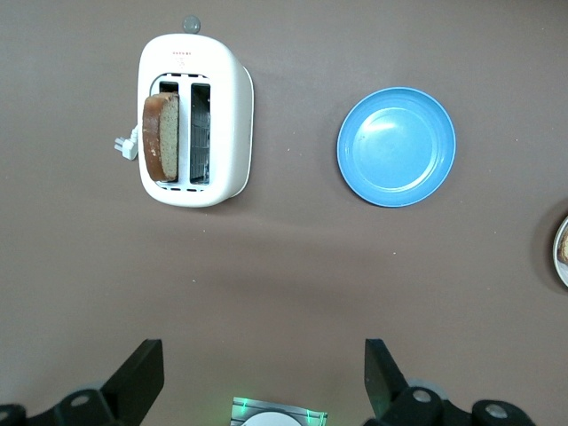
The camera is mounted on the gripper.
With the slice as the reference, is the blue plate at (397, 135) to its left or right in the image?
Answer: Right
Starting at the toaster in the picture, would you move down or up to reach the blue plate at (397, 135)?
Answer: Down
Measured from the camera's view, what's the offset of the toaster at (193, 66) from the slice at (161, 114) in left/right, up/down and forward/back?
Answer: 2.5 cm to the right, 7.5 cm up and 4.3 cm forward
Is the blue plate at (397, 135) too wide to grasp if the fingers open to 30 cm?
Answer: No
Toward the blue plate at (397, 135): does the slice go closer to the camera or farther from the camera?
Answer: Farther
